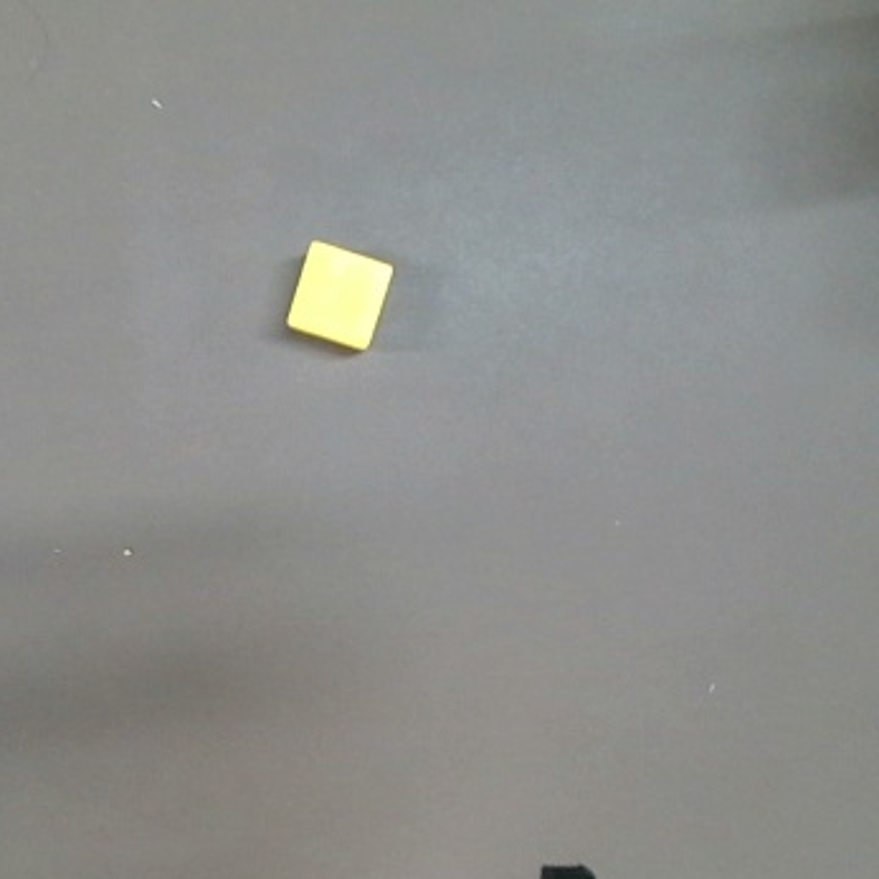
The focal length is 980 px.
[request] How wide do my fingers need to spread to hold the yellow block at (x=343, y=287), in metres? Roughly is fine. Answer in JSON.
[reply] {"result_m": 0.05}
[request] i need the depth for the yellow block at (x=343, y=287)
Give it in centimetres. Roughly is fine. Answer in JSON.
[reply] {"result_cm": 56}
